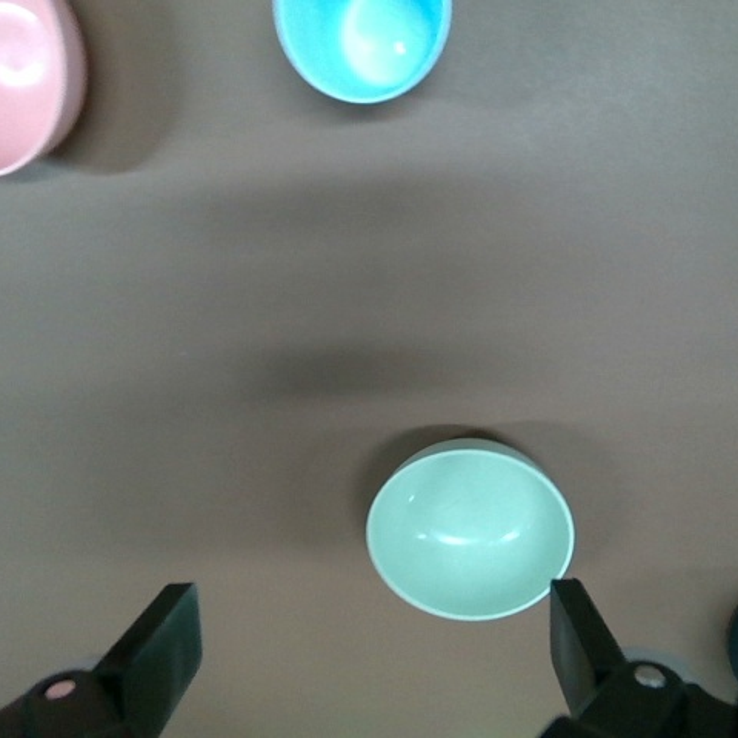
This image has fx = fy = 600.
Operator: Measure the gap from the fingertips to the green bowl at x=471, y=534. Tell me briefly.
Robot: Right now, the green bowl at x=471, y=534 is 28.1 centimeters from the gripper tips.
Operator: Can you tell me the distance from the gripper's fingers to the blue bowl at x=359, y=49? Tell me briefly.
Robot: Straight-line range from the fingertips to the blue bowl at x=359, y=49: 29.1 centimeters.
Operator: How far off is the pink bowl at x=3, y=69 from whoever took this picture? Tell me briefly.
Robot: Seen from the camera, the pink bowl at x=3, y=69 lies at a depth of 34.4 centimeters.
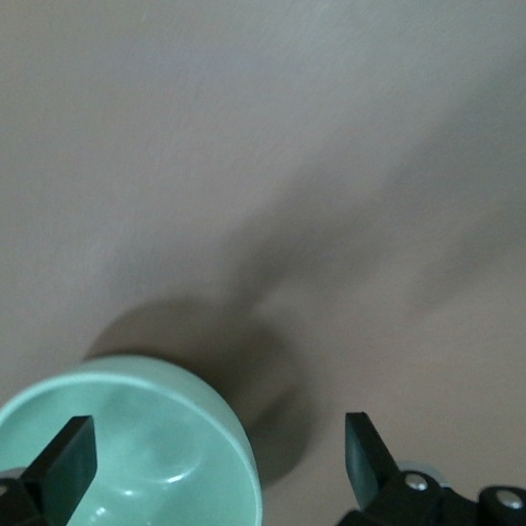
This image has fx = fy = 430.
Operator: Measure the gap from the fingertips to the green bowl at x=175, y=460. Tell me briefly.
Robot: Right now, the green bowl at x=175, y=460 is 9.1 centimeters from the gripper tips.
